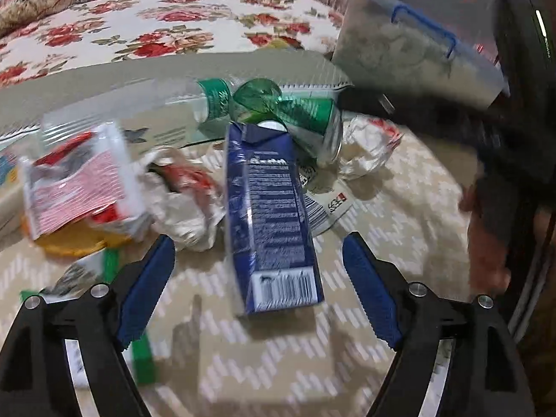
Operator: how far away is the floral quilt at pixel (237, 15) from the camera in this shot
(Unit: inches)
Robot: In this image, the depth of the floral quilt at pixel (237, 15) is roughly 32.1 inches.
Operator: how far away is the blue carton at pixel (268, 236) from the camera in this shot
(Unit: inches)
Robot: In this image, the depth of the blue carton at pixel (268, 236) is roughly 5.3 inches.
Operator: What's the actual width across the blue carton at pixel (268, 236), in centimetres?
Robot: The true width of the blue carton at pixel (268, 236) is 4.6 centimetres.
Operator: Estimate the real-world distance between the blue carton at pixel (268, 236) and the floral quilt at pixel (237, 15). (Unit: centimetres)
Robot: Between the blue carton at pixel (268, 236) and the floral quilt at pixel (237, 15), the distance is 91.3 centimetres.
